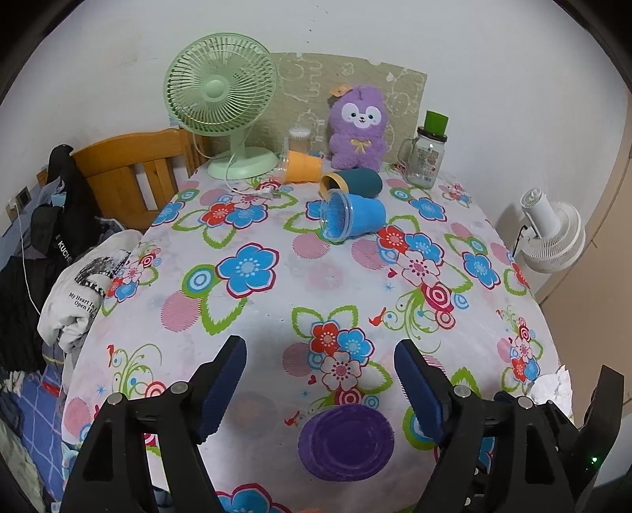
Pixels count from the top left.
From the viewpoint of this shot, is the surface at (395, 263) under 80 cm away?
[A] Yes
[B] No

[A] Yes

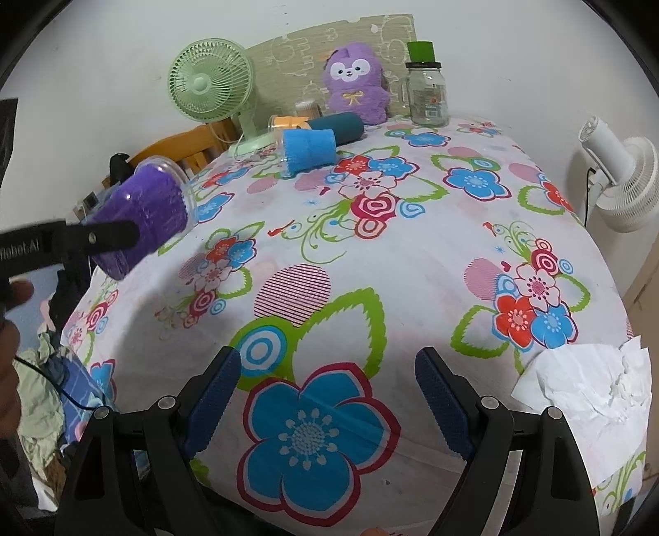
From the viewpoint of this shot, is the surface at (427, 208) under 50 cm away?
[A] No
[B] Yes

[B] Yes

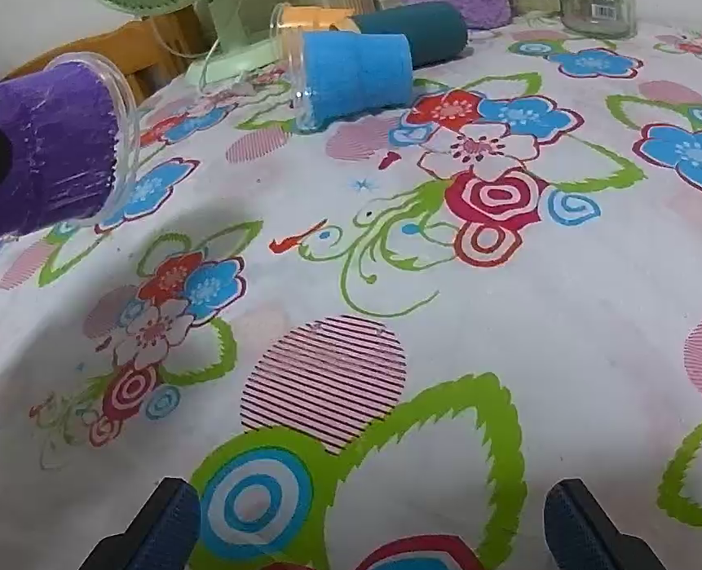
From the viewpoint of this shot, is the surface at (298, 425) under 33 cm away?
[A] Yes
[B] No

[A] Yes

